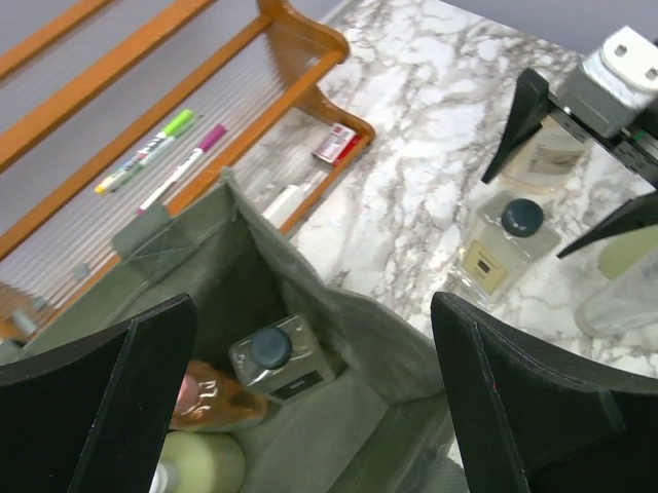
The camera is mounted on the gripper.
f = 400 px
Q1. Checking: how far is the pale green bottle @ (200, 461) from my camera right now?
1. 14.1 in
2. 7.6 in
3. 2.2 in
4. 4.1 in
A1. 1

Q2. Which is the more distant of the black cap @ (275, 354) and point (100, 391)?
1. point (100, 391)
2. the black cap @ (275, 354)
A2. 2

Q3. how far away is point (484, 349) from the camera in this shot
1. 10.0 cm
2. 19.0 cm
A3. 1

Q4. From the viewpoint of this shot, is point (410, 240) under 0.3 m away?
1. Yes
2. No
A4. 2

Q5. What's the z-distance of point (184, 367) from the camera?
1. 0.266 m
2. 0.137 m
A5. 2

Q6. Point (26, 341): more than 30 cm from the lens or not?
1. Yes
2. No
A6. 1

